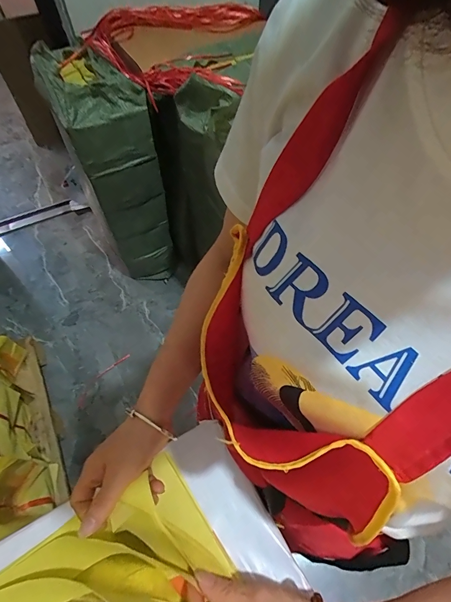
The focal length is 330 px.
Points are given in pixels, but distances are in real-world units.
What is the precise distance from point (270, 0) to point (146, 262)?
139.6 cm

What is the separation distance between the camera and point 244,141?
25.3 cm

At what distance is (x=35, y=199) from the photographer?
2.016 metres

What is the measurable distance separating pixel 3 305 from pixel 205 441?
5.265 ft

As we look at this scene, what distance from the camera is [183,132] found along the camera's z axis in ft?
3.797

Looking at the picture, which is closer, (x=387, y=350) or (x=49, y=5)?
(x=387, y=350)

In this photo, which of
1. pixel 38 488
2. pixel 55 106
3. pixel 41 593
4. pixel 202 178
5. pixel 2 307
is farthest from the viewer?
pixel 2 307

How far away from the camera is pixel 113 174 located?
3.587 ft

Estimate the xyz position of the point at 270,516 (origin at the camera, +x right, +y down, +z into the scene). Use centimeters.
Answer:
(4.7, 22.6, 34.2)

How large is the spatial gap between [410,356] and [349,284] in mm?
43

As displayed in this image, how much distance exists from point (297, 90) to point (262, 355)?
0.154 metres

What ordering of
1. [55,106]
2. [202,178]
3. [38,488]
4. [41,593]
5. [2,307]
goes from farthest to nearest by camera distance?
[2,307], [202,178], [55,106], [38,488], [41,593]

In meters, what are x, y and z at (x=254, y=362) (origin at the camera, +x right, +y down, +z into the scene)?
(0.019, 0.039, 0.208)

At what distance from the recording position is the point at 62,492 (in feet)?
3.430

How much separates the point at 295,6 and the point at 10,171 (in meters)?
2.721

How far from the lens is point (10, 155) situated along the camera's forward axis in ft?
7.664

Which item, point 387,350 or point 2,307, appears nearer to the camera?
point 387,350

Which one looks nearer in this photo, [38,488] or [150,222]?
[38,488]

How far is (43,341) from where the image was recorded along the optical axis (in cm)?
148.7

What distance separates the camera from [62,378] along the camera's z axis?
1349 mm

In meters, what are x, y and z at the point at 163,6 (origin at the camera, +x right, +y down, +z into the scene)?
(-0.275, -1.301, 1.445)

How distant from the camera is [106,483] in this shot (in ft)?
0.970

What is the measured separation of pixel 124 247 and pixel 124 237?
0.063 m
